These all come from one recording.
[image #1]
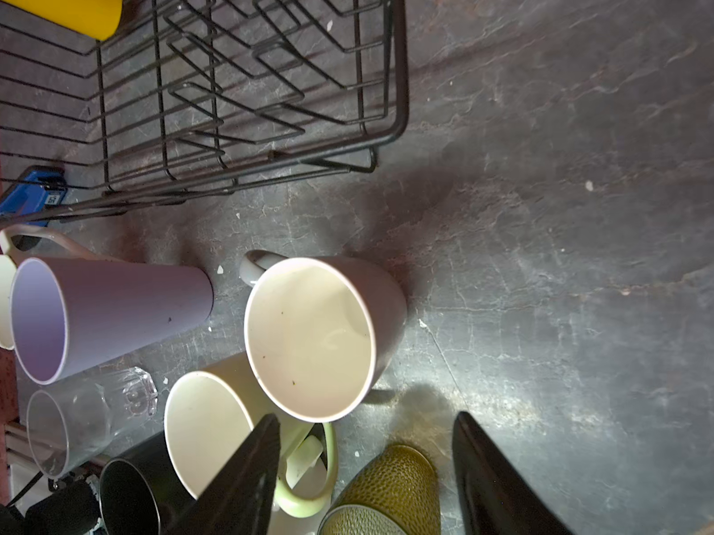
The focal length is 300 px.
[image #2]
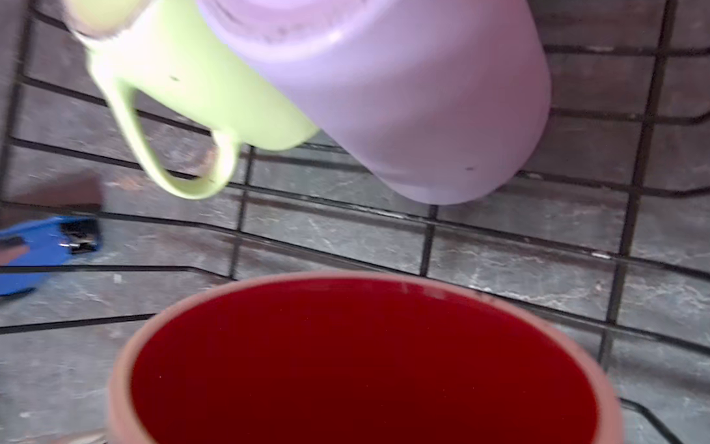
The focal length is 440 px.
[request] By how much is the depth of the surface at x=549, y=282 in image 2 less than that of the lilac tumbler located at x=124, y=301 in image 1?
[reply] 43 millimeters
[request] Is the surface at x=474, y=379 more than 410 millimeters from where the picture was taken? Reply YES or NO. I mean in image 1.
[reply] NO
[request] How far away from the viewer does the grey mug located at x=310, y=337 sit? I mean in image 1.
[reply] 215 millimeters
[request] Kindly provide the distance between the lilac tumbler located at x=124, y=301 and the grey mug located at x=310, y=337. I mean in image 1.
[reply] 155 millimeters
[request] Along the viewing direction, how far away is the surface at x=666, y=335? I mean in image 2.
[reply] 182 millimeters
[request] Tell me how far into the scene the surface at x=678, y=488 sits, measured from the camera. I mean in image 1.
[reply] 177 millimeters
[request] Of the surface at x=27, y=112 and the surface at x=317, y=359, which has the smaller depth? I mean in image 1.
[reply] The surface at x=317, y=359
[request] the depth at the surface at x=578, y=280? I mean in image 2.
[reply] 195 millimeters
